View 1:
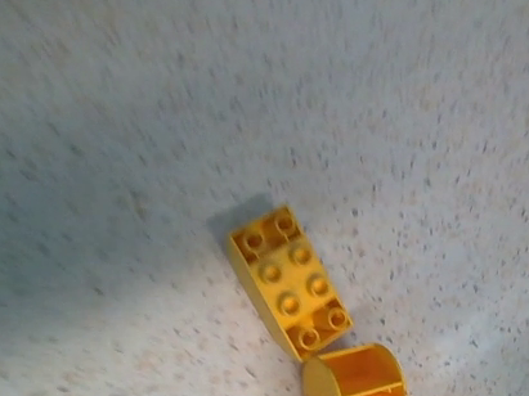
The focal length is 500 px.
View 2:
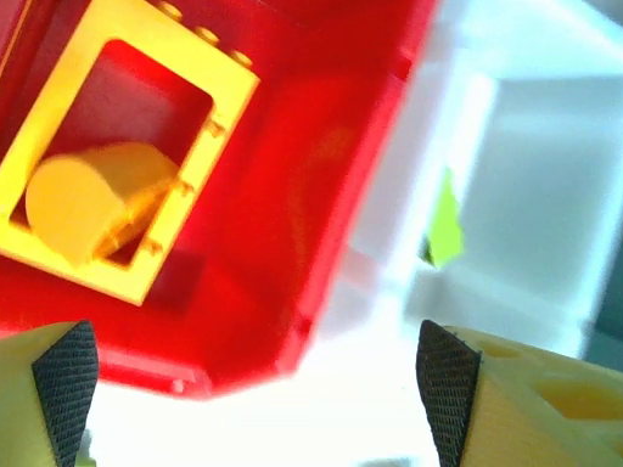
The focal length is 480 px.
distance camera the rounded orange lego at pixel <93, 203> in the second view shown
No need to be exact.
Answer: Close to 151 mm.
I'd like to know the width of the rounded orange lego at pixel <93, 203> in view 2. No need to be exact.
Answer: It's about 48 mm across.
